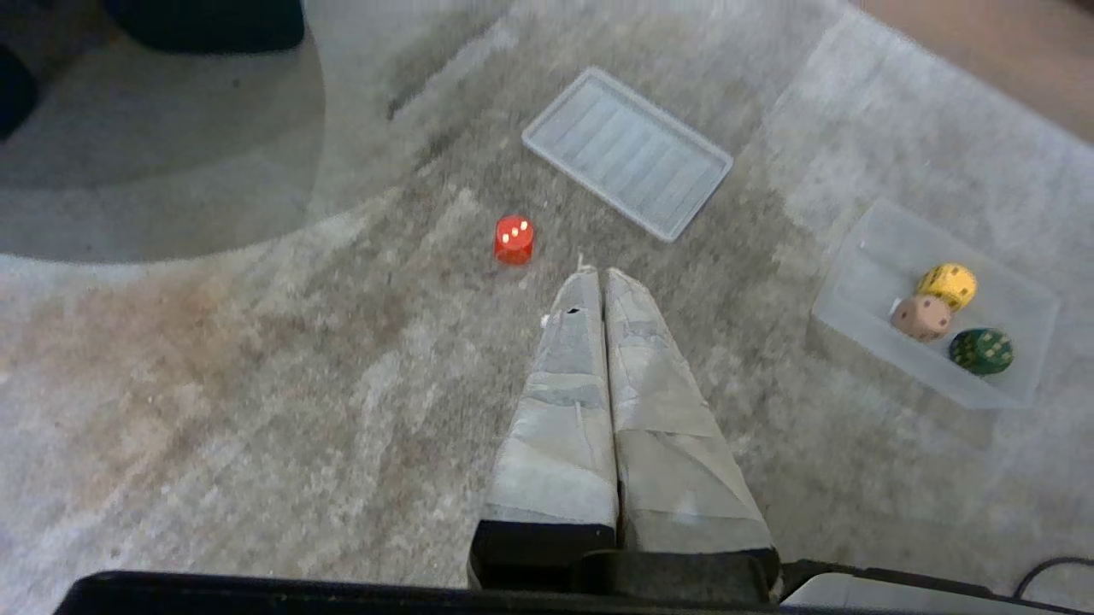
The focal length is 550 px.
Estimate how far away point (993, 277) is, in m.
0.73
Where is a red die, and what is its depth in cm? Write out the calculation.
Pixel: (514, 233)
Opposite edges: (511, 264), (516, 216)
Size in pixels = √((516 − 511)² + (264 − 216)²) = 48 px
Real size ≈ 6.2 cm
Depth = focal length × real size / size in pixels = 550 × 6.2 / 48 = 71.0 cm
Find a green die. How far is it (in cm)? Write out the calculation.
Pixel: (981, 348)
Opposite edges: (981, 329), (981, 374)
Size in pixels = 374 − 329 = 45 px
Real size ≈ 5.9 cm
Depth = focal length × real size / size in pixels = 550 × 5.9 / 45 = 72.1 cm
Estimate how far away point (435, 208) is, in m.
0.76
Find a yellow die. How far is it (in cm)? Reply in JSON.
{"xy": [947, 283], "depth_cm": 72.7}
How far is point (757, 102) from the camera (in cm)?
87.2
